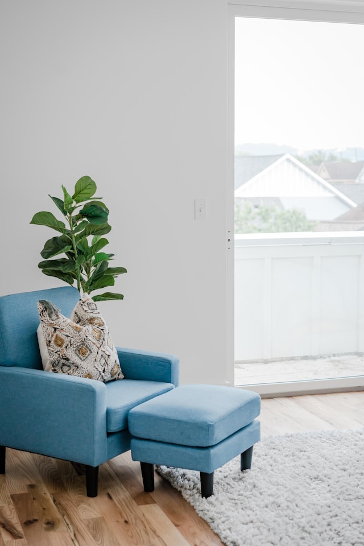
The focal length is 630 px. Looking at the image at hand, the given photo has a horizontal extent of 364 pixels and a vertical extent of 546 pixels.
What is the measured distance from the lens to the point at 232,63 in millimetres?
4066

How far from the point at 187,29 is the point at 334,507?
9.33ft

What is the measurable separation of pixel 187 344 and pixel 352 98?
2.02 meters

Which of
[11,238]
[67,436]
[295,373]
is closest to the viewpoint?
[67,436]

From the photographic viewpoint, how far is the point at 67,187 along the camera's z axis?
3799 millimetres

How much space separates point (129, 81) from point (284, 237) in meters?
1.43

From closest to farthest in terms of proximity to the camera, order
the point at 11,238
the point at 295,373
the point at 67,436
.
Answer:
1. the point at 67,436
2. the point at 11,238
3. the point at 295,373

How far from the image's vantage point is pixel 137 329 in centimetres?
397

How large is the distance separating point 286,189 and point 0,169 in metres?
1.84

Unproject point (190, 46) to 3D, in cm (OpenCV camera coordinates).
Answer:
(5, -140, 391)

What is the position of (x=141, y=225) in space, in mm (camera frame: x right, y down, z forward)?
(-253, -295, 3938)

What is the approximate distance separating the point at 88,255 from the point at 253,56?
181 cm

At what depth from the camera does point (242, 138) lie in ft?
13.7

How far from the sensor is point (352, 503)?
2629 millimetres

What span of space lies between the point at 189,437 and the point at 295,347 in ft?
6.38

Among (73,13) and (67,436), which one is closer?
(67,436)

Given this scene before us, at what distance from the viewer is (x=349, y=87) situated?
4320mm

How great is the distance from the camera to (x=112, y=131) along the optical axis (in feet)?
12.6

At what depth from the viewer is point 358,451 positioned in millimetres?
3205

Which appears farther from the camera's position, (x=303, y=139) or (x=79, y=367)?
(x=303, y=139)

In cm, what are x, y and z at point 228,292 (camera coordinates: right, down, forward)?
(30, 13, 416)

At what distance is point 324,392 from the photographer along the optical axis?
172 inches

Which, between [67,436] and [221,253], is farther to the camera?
[221,253]
